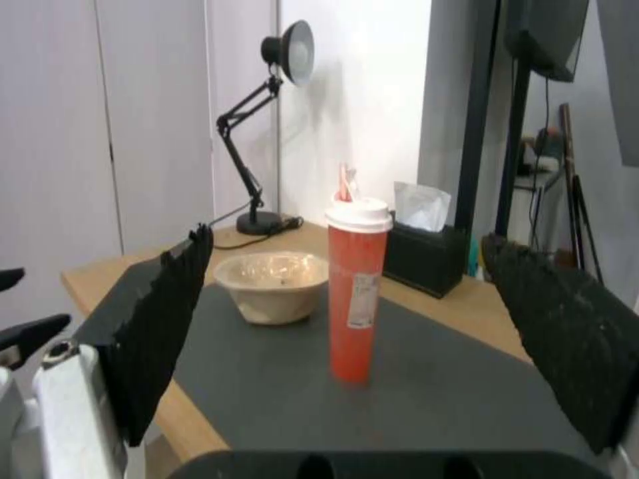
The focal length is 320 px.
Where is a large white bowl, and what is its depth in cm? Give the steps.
Location: (289, 290)
Edges: (225, 288), (319, 288)
Span in pixels = 319 - 225 = 94 px
Real span ≈ 15.5 cm
Depth = focal length · real span / span in pixels = 320 · 15.5 / 94 = 52.8 cm
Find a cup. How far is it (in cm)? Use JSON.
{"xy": [360, 223], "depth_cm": 39.3}
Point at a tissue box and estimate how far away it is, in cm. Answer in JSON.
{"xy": [425, 260], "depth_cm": 68.8}
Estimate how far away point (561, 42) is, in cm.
97.3
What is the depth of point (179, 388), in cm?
44.0
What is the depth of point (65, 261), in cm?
103.6
